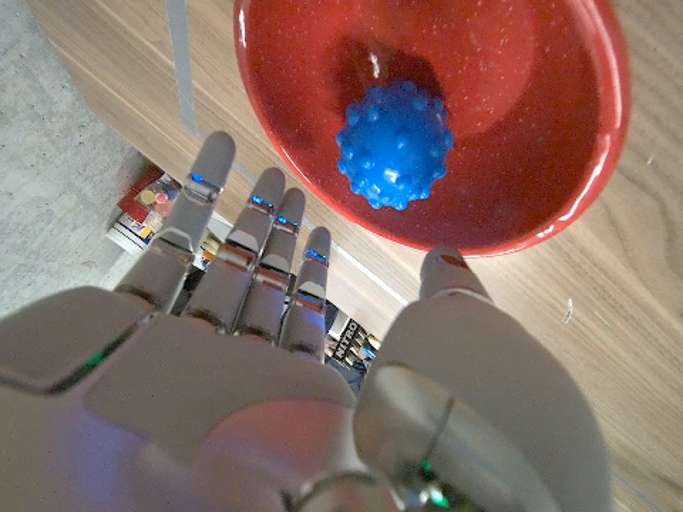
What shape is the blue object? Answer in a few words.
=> Round, with bumps all over
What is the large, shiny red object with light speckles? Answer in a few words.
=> A bowl
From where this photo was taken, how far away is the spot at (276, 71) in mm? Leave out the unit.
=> 170
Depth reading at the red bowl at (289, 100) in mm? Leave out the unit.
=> 187
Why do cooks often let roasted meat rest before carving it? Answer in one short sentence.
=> Resting helps the meat keep its juices when it is cut.
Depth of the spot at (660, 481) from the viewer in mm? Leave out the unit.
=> 459
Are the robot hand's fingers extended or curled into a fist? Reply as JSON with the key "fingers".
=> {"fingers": "extended"}
